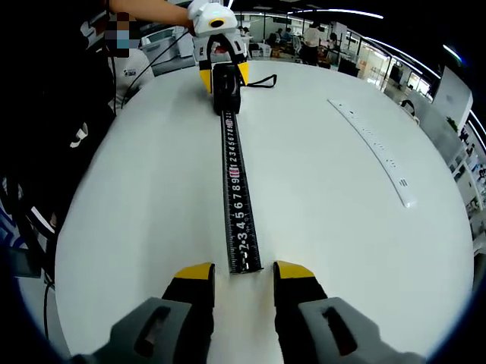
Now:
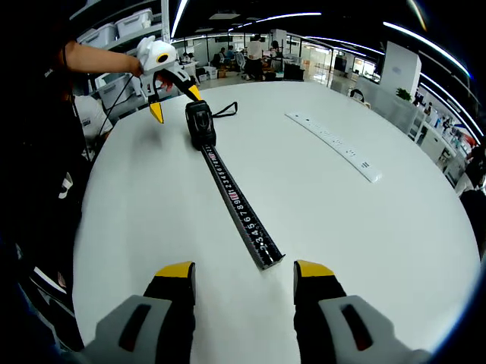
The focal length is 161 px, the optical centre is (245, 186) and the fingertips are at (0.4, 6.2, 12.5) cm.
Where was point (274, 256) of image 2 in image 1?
[251, 263]
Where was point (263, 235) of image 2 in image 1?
[249, 231]
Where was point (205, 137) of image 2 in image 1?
[227, 102]
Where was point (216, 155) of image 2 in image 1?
[233, 123]
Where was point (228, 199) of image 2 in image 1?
[225, 174]
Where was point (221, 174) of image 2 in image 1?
[230, 145]
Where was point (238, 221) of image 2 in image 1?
[226, 205]
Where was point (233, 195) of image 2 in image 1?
[234, 171]
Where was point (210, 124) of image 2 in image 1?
[236, 89]
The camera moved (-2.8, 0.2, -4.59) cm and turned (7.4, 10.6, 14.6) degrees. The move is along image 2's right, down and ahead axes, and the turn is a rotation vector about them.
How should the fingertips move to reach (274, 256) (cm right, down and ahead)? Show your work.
Same point in image 1: (251, 263)
Lens distortion: small
Without the rotation = (251, 263) rotated by (-7.4, -10.6, -14.6) degrees = (244, 290)
Disparity in y = 290 - 256 = 34 px
Pixels from centre = 290 - 186 = 104 px
Depth = (focal length × move down - pixels from centre × move ahead) / disparity = (161 × 0.2 - 104 × (-4.59)) / 34 = (32.2 - (-477.36)) / 34 = 509.56 / 34 = 15.0 cm
Right of the camera ≈ 2.9 cm
Down from the camera ≈ 7.1 cm
From the fingertips = (right, down, depth) - fingertips = (2.9, 7.1, 15.0) - (0.4, 6.2, 12.5) = (2.5, 0.9, 2.5) cm
Is that point where the fingertips would close? no
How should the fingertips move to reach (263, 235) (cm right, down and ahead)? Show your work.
Same point in image 1: (249, 231)
Lens distortion: small
Without the rotation = (249, 231) rotated by (-7.4, -10.6, -14.6) degrees = (233, 256)
Disparity in x = 233 - 263 = -30 px
Pixels from centre = 233 - 245 = -12 px
Depth = (focal length × move right - pixels from centre × move ahead) / disparity = (161 × (-2.8) - (-12) × (-4.59)) / (-30) = (-450.8 - 55.08) / (-30) = -505.88 / (-30) = 16.9 cm
Right of the camera ≈ 1.9 cm
Down from the camera ≈ 5.3 cm
From the fingertips = (right, down, depth) - fingertips = (1.9, 5.3, 16.9) - (0.4, 6.2, 12.5) = (1.5, -0.9, 4.4) cm
Is that point where the fingertips would close? no
